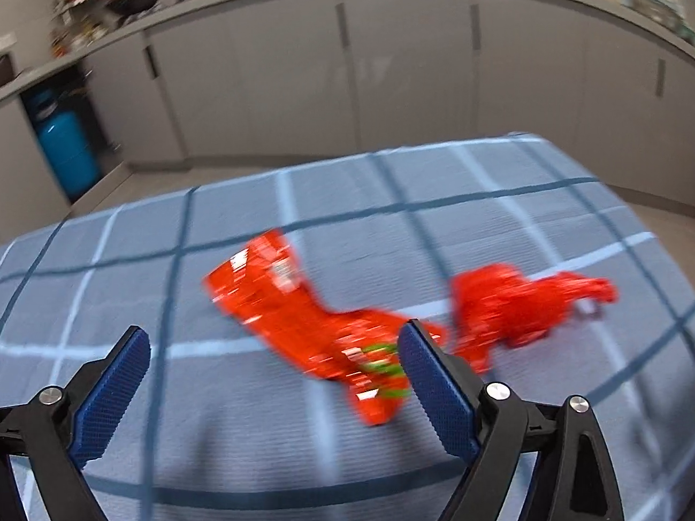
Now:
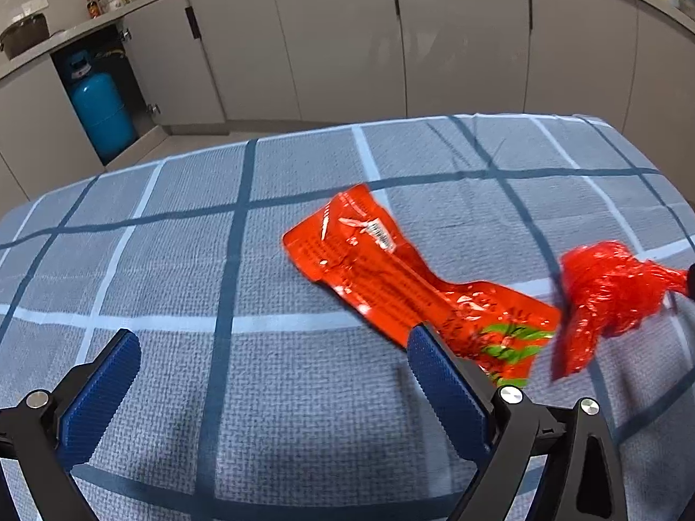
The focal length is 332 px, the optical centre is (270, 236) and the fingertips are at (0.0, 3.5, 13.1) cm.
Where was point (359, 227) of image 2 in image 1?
[266, 268]
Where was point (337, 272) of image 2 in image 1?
[249, 305]
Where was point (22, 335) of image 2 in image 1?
[1, 366]
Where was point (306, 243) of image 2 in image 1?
[224, 283]
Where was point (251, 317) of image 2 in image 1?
[183, 344]
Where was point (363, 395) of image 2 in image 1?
[270, 403]
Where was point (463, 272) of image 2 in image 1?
[359, 299]
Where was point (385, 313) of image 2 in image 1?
[286, 338]
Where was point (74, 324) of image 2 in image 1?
[45, 355]
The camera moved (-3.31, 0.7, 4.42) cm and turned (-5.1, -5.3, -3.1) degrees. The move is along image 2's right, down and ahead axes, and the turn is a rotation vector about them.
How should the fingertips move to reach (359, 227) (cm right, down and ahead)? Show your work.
Same point in image 1: (266, 268)
Lens distortion: small
Corrected for the turn = (266, 268) rotated by (5.1, 5.3, 3.1) degrees = (296, 239)
Disparity in x = 296 − 359 = -63 px
Pixels from centre = 296 − 270 = 26 px
Depth = (focal length × move right − pixels from centre × move ahead) / disparity = (332 × (-3.31) − 26 × 4.42) / (-63) = (-1098.92 − 114.92) / (-63) = -1213.84 / (-63) = 19.3 cm
Right of the camera = (x − centre x) × depth / focal length = (359 − 270) × 19.3 / 332 = 5.2 cm
Down from the camera = (y − centre y) × depth / focal length = (227 − 236) × 19.3 / 332 = -0.5 cm
Offset = (right, down, depth) − fingertips = (5.2, -0.5, 19.3) − (0.0, 3.5, 13.1) = (5.2, -4.0, 6.2) cm
Between the fingers? no
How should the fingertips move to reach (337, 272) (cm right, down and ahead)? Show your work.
Same point in image 1: (249, 305)
Lens distortion: small
Corrected for the turn = (249, 305) rotated by (5.1, 5.3, 3.1) degrees = (277, 274)
Disparity in x = 277 − 337 = -60 px
Pixels from centre = 277 − 270 = 7 px
Depth = (focal length × move right − pixels from centre × move ahead) / disparity = (332 × (-3.31) − 7 × 4.42) / (-60) = (-1098.92 − 30.94) / (-60) = -1129.86 / (-60) = 18.8 cm
Right of the camera = (x − centre x) × depth / focal length = (337 − 270) × 18.8 / 332 = 3.8 cm
Down from the camera = (y − centre y) × depth / focal length = (272 − 236) × 18.8 / 332 = 2.0 cm
Offset = (right, down, depth) − fingertips = (3.8, 2.0, 18.8) − (0.0, 3.5, 13.1) = (3.8, -1.5, 5.7) cm
Between the fingers? no
